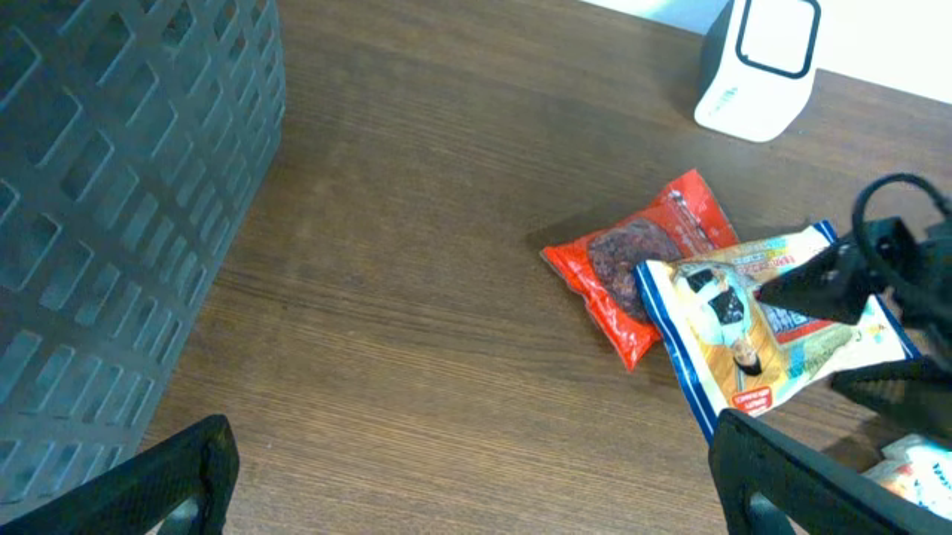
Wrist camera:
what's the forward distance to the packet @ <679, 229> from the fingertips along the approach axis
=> Close to 0.305 metres.
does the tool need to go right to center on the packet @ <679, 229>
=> Yes
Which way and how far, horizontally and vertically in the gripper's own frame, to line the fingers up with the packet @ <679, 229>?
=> Shift 0.168 metres right and 0.075 metres down.
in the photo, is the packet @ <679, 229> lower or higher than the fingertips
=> In the photo, the packet @ <679, 229> appears higher than the fingertips.
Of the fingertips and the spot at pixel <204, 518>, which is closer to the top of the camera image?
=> The fingertips are nearer the top of the camera image than the spot at pixel <204, 518>.
